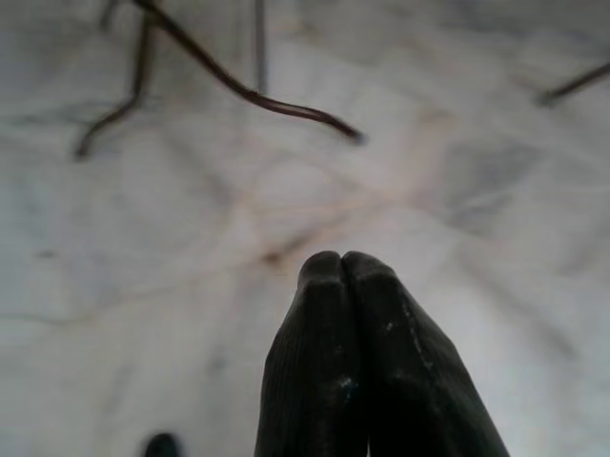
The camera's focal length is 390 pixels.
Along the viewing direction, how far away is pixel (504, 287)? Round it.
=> about 77 cm
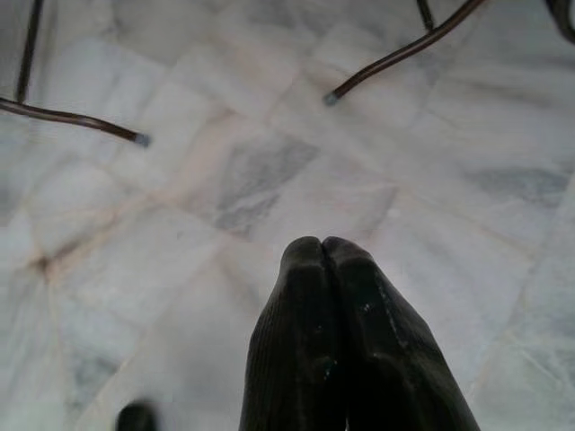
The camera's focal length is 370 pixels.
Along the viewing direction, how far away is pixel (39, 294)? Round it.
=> about 70 cm
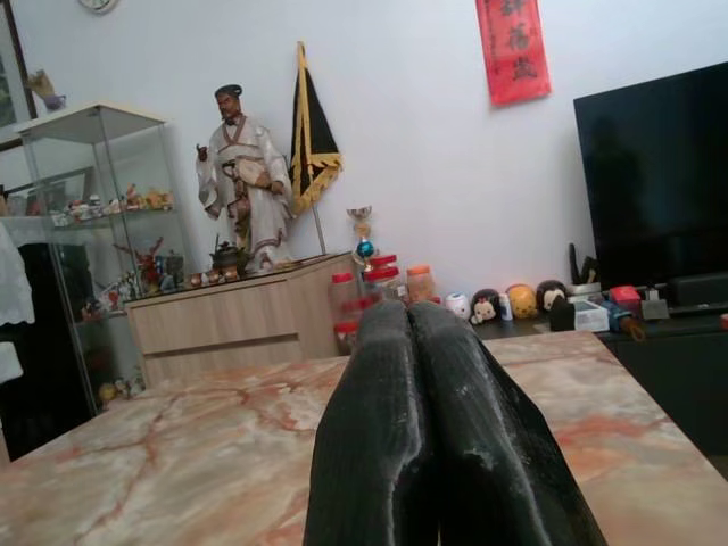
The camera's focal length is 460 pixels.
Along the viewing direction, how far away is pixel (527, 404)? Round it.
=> about 7 cm
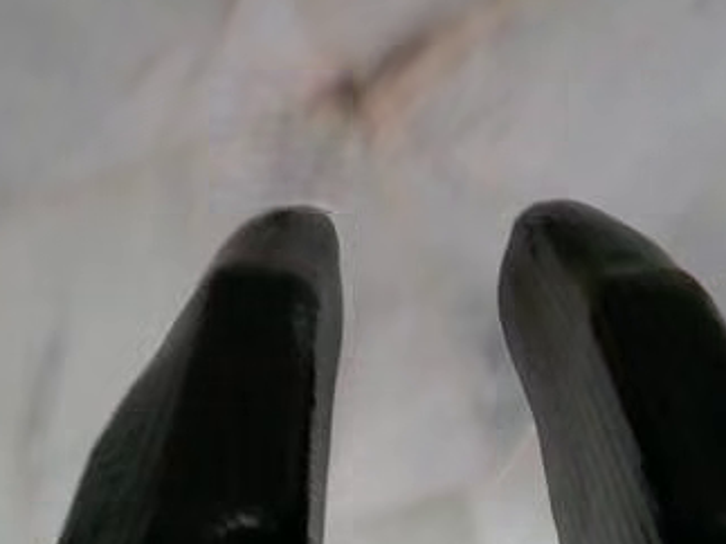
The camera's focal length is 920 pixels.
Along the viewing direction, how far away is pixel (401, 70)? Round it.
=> about 73 cm
